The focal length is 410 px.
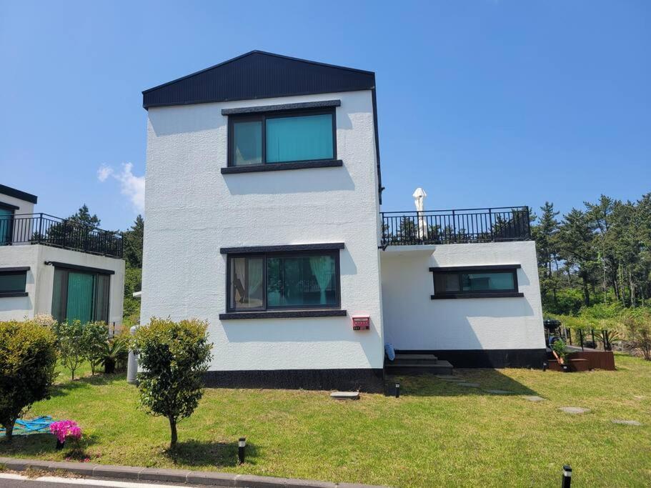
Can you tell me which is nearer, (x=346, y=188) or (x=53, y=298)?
(x=346, y=188)

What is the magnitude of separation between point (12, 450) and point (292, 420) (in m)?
3.74

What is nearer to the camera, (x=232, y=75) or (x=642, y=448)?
(x=642, y=448)

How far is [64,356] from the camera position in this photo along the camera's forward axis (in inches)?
368

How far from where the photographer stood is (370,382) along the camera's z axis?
27.5ft

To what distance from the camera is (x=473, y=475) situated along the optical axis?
4.48m

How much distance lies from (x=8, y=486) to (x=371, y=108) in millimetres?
8459

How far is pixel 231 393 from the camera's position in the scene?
8320 mm

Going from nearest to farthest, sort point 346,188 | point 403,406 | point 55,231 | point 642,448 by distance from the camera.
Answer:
point 642,448 < point 403,406 < point 346,188 < point 55,231

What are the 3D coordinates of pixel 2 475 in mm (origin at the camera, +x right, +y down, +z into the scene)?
(-3731, 2674, 4738)

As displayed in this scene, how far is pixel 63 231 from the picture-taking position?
56.3ft

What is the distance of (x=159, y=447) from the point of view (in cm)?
529

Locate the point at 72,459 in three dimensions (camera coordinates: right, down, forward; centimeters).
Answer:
(-310, 264, 503)

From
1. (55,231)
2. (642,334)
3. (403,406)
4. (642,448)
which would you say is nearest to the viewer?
(642,448)

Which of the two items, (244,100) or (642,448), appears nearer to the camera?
(642,448)

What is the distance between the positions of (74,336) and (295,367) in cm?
538

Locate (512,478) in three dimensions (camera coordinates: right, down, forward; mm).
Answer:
(2013, 2520, 4410)

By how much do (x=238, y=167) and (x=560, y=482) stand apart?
7854 mm

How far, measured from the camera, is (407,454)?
16.6ft

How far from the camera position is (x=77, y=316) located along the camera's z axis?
16906mm

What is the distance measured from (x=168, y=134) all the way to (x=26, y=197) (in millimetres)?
14992

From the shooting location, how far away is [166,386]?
4992mm

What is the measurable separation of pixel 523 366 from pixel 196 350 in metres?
10.6
